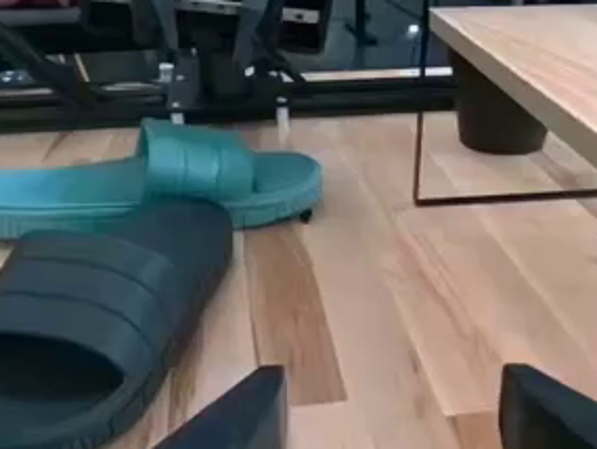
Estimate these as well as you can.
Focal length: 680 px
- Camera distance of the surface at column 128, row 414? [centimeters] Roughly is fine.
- 31 centimeters, roughly.
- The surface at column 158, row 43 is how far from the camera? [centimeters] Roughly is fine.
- It's about 50 centimeters away.
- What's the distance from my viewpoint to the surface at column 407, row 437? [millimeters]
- The camera is 307 millimeters from the surface at column 407, row 437.
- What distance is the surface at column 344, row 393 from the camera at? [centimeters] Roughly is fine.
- It's about 34 centimeters away.
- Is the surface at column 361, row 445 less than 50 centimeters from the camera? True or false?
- True
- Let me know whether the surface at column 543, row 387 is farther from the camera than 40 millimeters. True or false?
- True
